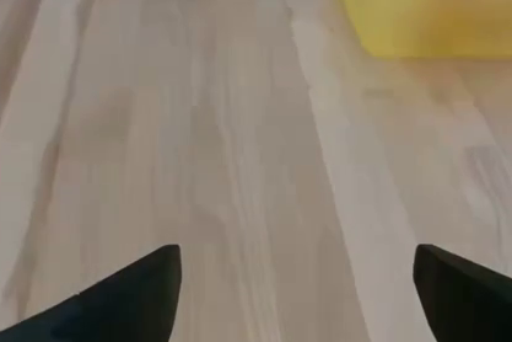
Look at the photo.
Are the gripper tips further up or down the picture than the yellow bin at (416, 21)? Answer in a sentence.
The gripper tips are further down in the picture.
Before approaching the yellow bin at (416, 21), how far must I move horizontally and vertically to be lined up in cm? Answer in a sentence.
Shift it 12.1 centimetres right and 7.2 centimetres up.
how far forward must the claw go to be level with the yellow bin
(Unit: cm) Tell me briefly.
26.2 centimetres in the pointing direction.
